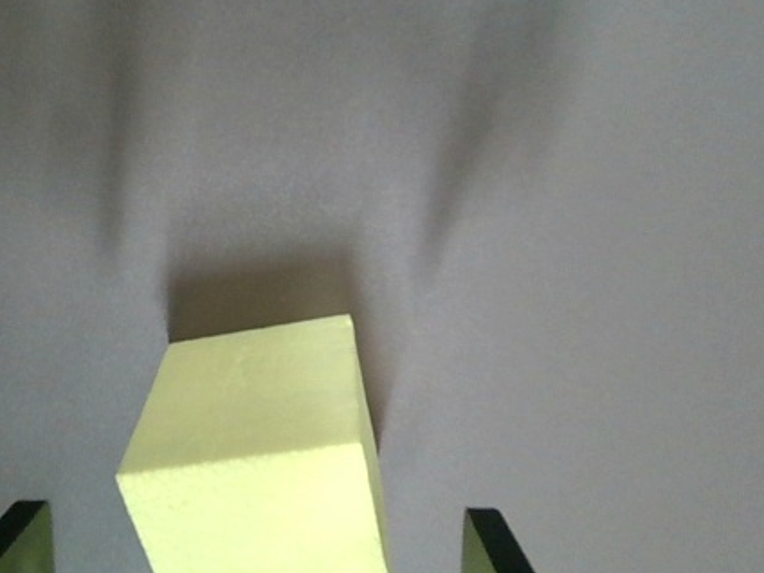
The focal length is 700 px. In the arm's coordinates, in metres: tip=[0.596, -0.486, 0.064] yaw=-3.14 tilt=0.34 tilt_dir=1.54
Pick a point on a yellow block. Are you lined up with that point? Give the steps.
Yellow block: pixel (247, 478)
Where the gripper would land: (259, 536)
Error right in the image ≈ -0.002 m
Error up in the image ≈ 0.017 m
Image right, in the arm's axes = (cos(yaw), sin(yaw)) = (cos(-3.14), sin(-3.14)) = (-1.000, -0.002)
Image up, in the arm's axes = (-sin(yaw), cos(yaw)) = (0.002, -1.000)
Move = error right × image right + error up × image up = -0.002 × (-1.000, -0.002) + 0.017 × (0.002, -1.000) = (0.002, -0.017) m
Goal = tip + move = (0.596, -0.486) + (0.002, -0.017) = (0.598, -0.503) m
Length of the move = √(0.002² + (-0.017)²) = 0.017 m
Lined up (within 0.02 m)? 0.017 < 0.02, so yes
